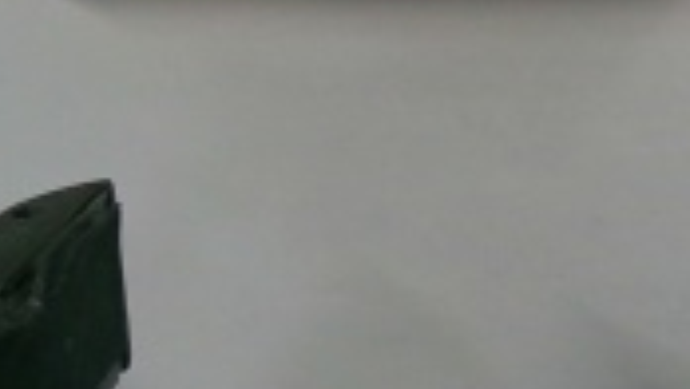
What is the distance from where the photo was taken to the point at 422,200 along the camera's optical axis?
138mm

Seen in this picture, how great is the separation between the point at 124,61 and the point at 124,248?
0.121ft

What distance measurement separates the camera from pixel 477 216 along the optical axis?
0.445ft

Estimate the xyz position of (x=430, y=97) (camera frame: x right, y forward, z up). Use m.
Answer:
(0.015, 0.147, 0.017)

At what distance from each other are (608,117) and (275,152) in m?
0.056

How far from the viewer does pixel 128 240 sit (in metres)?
0.138

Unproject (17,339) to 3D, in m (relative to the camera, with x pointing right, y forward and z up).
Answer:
(-0.027, 0.072, -0.012)

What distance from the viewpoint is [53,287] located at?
78 millimetres

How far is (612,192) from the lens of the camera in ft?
0.446

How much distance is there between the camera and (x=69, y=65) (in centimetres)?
15.6

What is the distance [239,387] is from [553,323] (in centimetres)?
4.6

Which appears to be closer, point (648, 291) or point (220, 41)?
point (648, 291)

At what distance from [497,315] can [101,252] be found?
0.204 feet

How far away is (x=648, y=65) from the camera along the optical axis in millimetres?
147

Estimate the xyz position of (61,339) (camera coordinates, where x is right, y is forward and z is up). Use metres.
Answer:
(-0.026, 0.080, -0.013)

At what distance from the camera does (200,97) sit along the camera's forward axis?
0.151 metres

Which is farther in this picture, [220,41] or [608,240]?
[220,41]

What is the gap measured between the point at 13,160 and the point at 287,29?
0.170ft

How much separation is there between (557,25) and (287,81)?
49mm

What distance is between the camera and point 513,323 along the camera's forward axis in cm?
12.7
